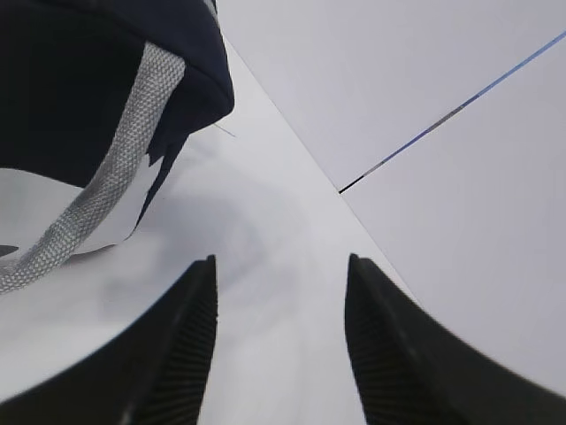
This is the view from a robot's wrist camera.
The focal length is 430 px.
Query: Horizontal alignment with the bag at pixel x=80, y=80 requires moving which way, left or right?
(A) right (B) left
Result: B
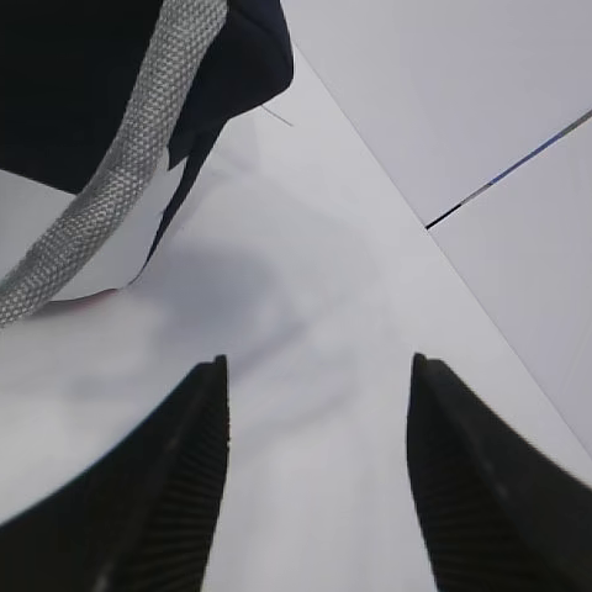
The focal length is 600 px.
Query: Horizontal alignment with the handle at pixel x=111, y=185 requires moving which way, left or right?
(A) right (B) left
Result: B
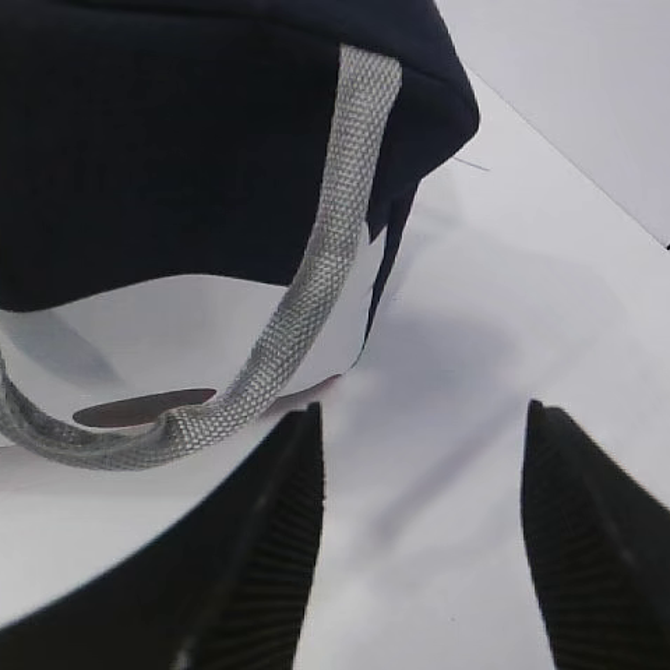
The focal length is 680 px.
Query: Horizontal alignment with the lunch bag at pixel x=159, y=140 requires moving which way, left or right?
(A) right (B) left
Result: B
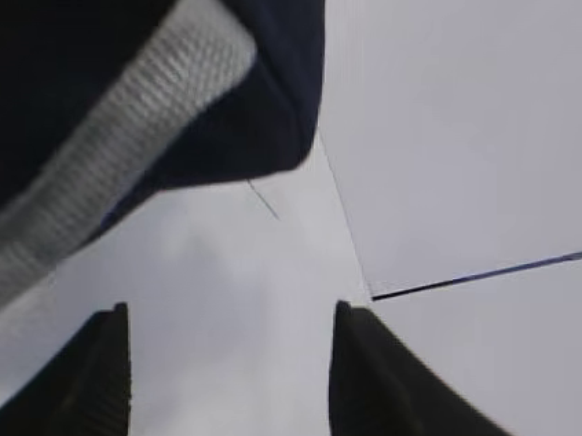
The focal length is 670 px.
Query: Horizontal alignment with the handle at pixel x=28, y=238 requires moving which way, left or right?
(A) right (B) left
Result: B
